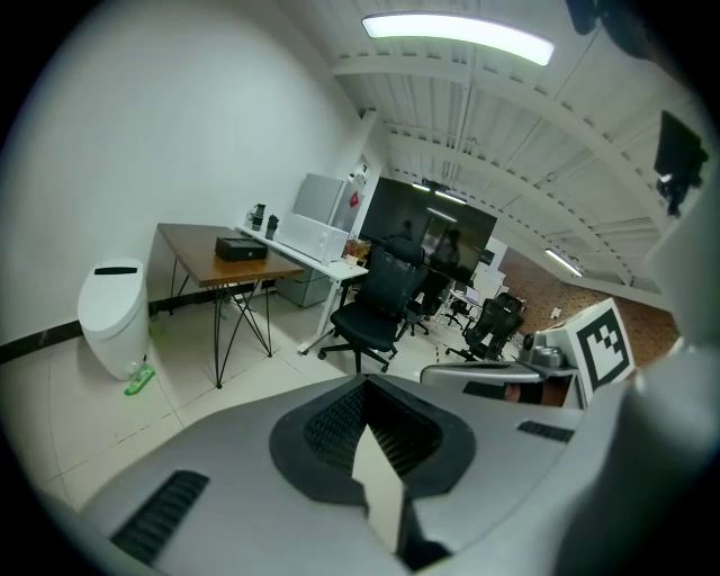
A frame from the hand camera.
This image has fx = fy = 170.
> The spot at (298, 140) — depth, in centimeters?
134.0 cm or so.
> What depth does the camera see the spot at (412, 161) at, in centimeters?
Maybe 297.0 cm.
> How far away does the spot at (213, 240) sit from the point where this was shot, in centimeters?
About 82.6 cm from the camera.
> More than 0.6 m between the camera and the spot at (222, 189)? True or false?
true
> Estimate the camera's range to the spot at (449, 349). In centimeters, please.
Roughly 229.2 cm.
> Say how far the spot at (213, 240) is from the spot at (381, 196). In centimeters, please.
Roughly 150.6 cm in a straight line.
